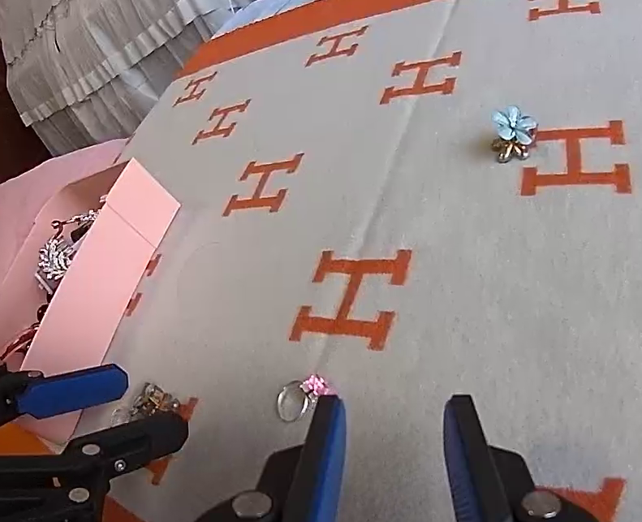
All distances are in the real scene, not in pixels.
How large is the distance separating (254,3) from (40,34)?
1.584 metres

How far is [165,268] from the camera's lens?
295 millimetres

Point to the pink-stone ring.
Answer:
(303,396)

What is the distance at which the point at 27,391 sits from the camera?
19.8cm

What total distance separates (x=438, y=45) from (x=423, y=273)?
176 millimetres

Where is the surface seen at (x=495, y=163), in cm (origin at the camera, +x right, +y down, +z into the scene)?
(7.5, -4.3, 20.5)

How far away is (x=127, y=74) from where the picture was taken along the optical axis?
1491 millimetres

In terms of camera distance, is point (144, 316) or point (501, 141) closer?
point (501, 141)

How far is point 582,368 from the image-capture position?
13.6cm

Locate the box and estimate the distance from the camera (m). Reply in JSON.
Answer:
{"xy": [109, 258], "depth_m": 0.285}

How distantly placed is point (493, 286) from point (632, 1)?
0.708 feet

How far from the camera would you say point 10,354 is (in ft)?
1.003

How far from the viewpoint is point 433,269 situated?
18.9cm

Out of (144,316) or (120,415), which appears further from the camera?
(144,316)

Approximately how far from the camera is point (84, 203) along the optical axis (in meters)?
0.366

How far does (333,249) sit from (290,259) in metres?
0.024

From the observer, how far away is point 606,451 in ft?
0.384

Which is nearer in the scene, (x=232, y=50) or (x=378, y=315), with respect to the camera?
(x=378, y=315)

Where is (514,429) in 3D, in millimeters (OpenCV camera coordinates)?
(58, 51, 136)
